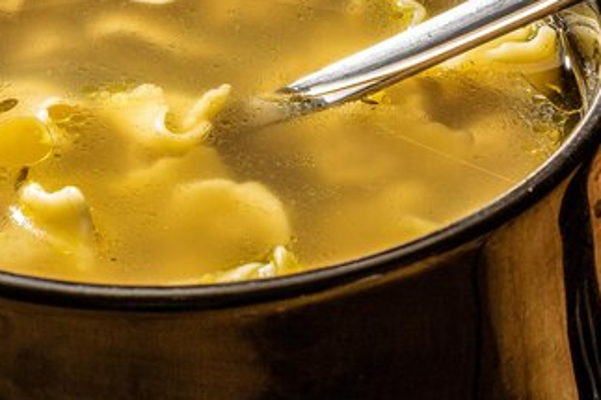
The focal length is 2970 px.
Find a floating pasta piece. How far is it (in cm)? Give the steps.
Position in the image: (162, 120)
Edges: (106, 114), (213, 118)
Size in pixels = √((213 − 106)² + (118 − 114)²) = 107 px
True size ≈ 1.4 cm
Distance = focal length × true size / size in pixels = 2970 × 1.4 / 107 = 38.9 cm
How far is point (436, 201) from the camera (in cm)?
37.4
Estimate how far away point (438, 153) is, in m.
0.385
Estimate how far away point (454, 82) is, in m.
0.406
